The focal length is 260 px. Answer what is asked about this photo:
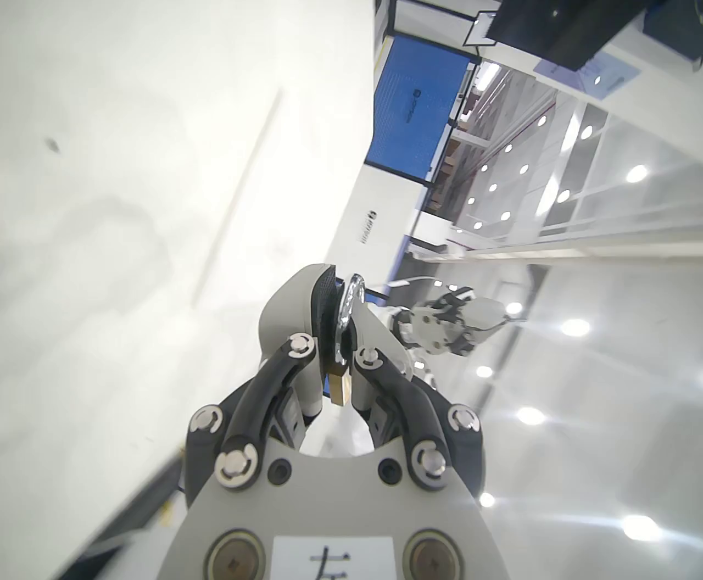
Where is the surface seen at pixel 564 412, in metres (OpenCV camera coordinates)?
(4.863, 2.651, 5.405)

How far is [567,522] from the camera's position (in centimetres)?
452.5

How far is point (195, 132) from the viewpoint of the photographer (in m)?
0.144

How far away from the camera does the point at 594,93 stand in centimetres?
245.1

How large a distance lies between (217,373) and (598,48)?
297.2 centimetres

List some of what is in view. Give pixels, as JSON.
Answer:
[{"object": "padlock", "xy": [340, 388]}]

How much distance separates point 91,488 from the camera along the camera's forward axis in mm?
177

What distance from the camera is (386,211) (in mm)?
3065

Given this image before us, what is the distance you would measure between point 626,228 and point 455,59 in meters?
5.534

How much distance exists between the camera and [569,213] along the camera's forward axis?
6.606 metres

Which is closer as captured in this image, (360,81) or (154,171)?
(154,171)

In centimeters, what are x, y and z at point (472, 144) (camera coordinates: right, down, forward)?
(427.5, -473.7, 832.7)

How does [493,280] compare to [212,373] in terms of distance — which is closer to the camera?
[212,373]

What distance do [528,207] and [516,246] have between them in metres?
1.198

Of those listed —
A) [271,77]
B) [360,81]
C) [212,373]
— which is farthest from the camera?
[360,81]

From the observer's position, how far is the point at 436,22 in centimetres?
247.4

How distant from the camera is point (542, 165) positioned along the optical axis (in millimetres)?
7251

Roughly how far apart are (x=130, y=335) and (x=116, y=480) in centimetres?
15.3
